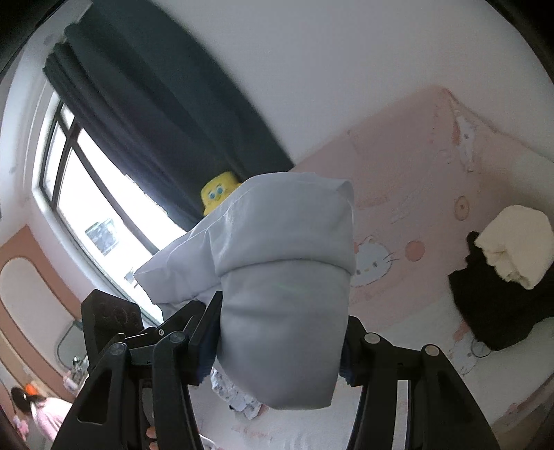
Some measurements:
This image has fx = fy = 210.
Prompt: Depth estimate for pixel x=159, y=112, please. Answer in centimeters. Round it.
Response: 63 cm

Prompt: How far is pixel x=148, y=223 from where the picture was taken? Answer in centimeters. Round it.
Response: 111 cm

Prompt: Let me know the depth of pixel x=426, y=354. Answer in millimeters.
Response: 61 mm

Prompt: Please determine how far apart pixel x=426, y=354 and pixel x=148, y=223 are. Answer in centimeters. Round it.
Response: 134 cm

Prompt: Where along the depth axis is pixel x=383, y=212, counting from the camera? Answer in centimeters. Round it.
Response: 59 cm

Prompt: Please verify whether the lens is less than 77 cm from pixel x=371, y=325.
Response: Yes

